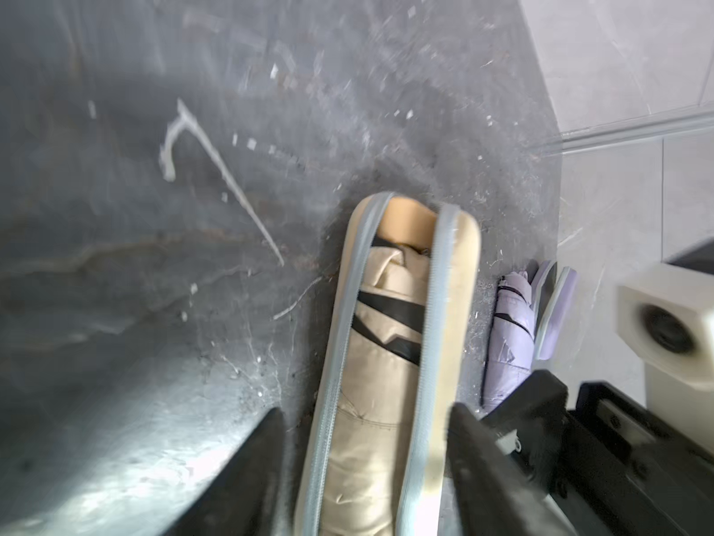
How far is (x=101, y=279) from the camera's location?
0.10 m

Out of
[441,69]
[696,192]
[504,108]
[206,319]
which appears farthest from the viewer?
[696,192]

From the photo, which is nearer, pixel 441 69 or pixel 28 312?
pixel 28 312

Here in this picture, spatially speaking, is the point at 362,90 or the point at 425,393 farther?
the point at 362,90

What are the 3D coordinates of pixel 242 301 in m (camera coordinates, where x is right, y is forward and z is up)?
(-0.048, 0.129, -0.013)

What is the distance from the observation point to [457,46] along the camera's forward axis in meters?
0.27

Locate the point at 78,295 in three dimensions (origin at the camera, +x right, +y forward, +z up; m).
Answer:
(-0.082, 0.092, -0.007)

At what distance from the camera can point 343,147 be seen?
0.17m

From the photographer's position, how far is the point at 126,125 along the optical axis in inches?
3.83

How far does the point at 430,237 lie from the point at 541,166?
52.3cm

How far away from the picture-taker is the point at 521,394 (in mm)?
166

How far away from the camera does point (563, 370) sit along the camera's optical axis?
0.67 m

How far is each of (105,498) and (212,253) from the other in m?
0.08

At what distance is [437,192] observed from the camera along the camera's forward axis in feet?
0.82

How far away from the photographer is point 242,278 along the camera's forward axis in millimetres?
128

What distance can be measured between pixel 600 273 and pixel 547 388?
0.67m

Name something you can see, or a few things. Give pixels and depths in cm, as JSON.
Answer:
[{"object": "lavender folded fabric umbrella", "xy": [509, 324], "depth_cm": 34.0}, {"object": "lavender rigid sleeve", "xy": [555, 301], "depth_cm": 43.9}, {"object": "cream oblong rigid zippered sleeve", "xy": [454, 287], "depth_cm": 12.8}]

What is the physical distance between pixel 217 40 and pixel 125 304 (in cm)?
9.7
